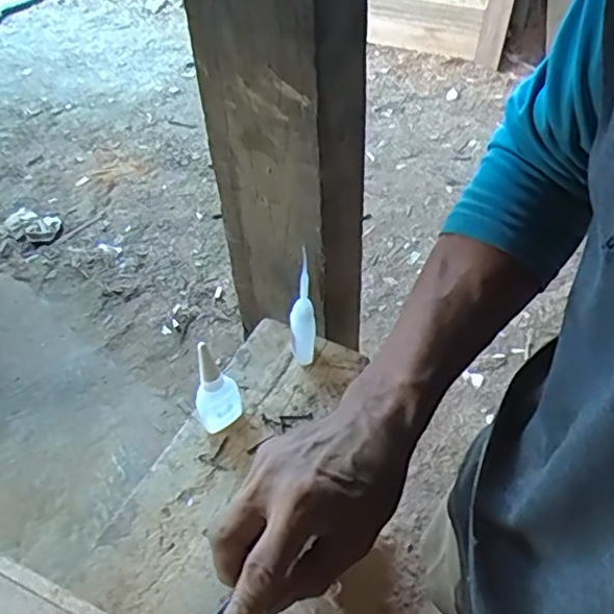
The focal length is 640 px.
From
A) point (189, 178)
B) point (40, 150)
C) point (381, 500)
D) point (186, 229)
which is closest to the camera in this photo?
point (381, 500)

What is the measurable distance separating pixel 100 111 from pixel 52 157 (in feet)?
1.233

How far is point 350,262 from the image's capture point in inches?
25.17

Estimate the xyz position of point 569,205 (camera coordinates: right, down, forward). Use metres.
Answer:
(0.177, -0.068, 0.430)

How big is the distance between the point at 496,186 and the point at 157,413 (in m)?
1.258

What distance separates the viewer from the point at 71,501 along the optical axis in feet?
4.664

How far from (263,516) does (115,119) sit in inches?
98.28

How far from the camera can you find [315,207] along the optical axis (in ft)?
1.776

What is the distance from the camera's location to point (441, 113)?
2445mm

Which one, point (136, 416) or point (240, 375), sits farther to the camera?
point (136, 416)

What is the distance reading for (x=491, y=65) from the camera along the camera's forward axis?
8.451ft

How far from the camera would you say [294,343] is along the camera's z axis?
548 mm

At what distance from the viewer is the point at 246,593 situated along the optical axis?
346 mm

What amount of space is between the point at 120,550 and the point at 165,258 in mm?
1493

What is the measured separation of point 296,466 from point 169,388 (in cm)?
127.6

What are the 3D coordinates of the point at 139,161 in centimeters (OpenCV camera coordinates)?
(-61.2, -53.2, 231.8)

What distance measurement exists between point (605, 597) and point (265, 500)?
0.585ft

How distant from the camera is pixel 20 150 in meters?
2.504

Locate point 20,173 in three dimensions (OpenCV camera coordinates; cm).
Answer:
(-107.3, -49.9, 237.7)

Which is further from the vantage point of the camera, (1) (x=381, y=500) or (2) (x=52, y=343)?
(2) (x=52, y=343)

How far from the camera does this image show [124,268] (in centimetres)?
188.1

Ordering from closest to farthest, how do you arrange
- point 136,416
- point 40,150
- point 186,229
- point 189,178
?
1. point 136,416
2. point 186,229
3. point 189,178
4. point 40,150
